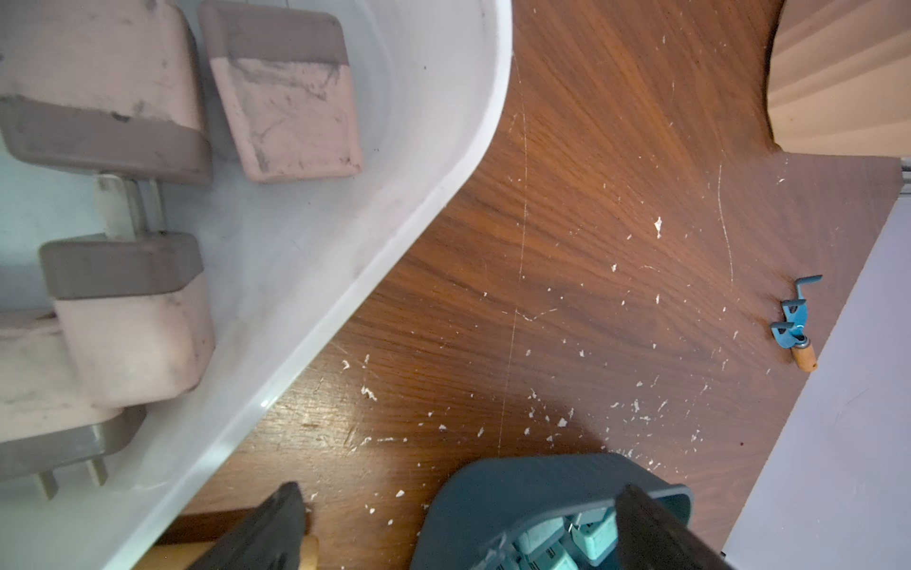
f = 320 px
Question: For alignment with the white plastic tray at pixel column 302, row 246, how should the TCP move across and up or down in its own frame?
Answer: 6.5 centimeters left, 4.6 centimeters up

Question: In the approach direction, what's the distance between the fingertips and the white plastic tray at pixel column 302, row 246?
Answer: 6.9 centimeters

